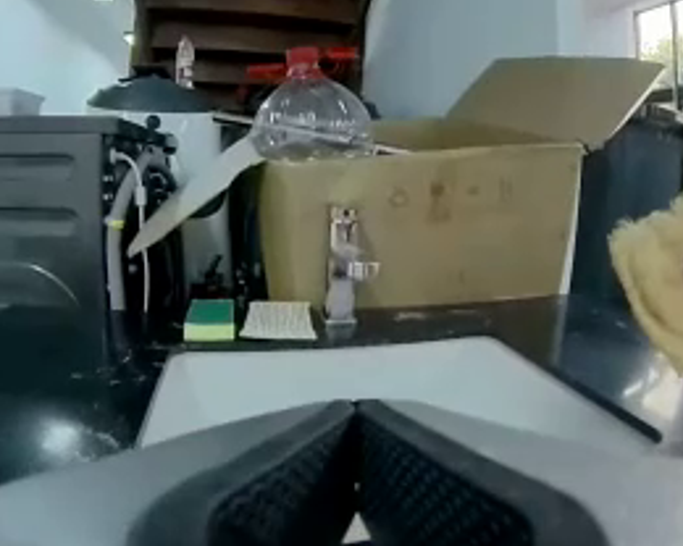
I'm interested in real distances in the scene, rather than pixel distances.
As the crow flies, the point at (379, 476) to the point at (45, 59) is 163.4 inches.
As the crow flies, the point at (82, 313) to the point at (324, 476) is 22.4 inches.
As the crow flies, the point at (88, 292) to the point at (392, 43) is 73.7 inches.
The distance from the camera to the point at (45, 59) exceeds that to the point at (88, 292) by 80.1 inches.
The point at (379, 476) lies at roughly 4.0 inches from the camera.
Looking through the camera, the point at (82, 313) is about 20.8 inches away.
